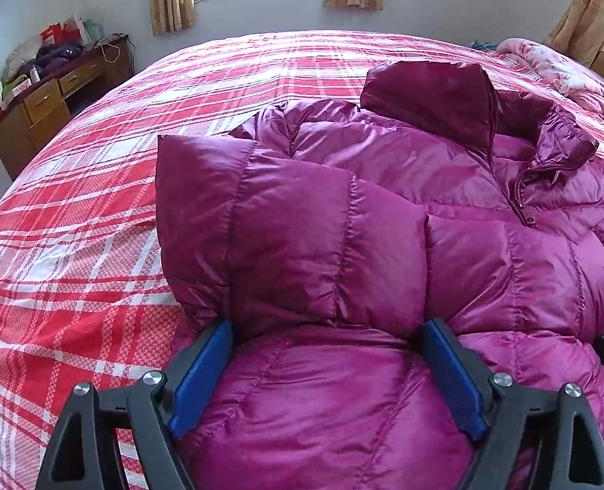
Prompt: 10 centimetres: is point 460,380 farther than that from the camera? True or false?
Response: false

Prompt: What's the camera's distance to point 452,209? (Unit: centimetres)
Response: roughly 13.4 centimetres

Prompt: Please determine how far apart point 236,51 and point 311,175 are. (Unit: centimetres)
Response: roughly 73.4 centimetres

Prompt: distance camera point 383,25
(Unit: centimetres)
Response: roughly 139.4 centimetres

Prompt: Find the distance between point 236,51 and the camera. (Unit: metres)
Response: roughly 0.613 metres

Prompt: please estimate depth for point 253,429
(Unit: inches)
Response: roughly 2.8 inches

